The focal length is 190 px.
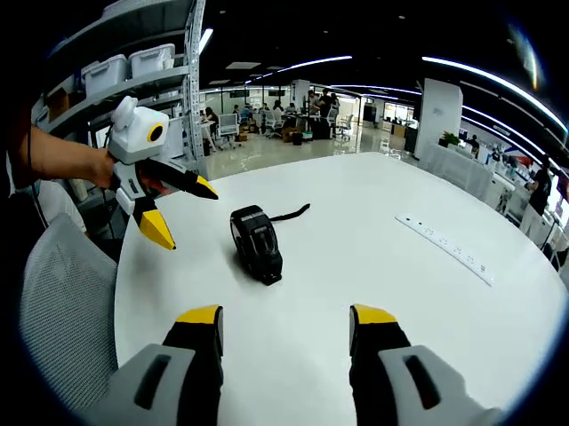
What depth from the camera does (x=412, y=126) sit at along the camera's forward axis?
4.24 m

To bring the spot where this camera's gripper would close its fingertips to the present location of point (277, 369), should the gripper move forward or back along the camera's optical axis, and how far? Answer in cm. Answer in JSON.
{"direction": "forward", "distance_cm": 2.5}

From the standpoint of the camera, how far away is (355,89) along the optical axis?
488.8 centimetres

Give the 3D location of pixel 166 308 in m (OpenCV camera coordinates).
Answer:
(-0.168, 0.124, 0.201)

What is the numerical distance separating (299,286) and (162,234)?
0.602 ft

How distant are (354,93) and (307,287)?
6764 millimetres

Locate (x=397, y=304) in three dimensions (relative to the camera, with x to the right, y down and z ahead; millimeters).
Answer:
(152, 118, 208)

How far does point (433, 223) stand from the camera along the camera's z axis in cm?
36.9

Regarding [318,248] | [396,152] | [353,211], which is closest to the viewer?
[318,248]

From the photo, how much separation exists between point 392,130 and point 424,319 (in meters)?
6.34

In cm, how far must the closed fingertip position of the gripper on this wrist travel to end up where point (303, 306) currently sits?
10.8

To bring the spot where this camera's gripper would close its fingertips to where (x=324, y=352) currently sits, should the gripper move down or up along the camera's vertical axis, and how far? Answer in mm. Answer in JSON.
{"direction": "down", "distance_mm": 85}

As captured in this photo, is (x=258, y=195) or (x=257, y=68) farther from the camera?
(x=257, y=68)

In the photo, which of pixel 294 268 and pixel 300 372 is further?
pixel 294 268

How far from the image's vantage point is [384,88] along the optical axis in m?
4.29

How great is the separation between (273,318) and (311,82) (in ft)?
22.72

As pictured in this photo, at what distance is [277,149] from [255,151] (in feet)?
1.56

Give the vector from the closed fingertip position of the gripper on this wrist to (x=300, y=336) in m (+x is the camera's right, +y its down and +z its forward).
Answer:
(0.011, 0.072, 0.060)

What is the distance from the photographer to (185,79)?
85.8 centimetres

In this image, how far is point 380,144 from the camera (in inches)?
168.22

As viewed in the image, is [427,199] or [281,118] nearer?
[427,199]

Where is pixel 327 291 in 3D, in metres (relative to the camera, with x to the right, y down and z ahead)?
(0.054, 0.098, 0.238)

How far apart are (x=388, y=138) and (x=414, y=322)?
5.85 metres

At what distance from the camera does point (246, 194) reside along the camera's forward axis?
475 mm

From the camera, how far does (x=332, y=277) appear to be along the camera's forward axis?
0.847ft

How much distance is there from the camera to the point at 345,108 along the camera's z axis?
5.04 meters

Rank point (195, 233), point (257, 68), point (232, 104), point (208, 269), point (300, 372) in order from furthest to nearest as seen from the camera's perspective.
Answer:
1. point (232, 104)
2. point (257, 68)
3. point (195, 233)
4. point (208, 269)
5. point (300, 372)
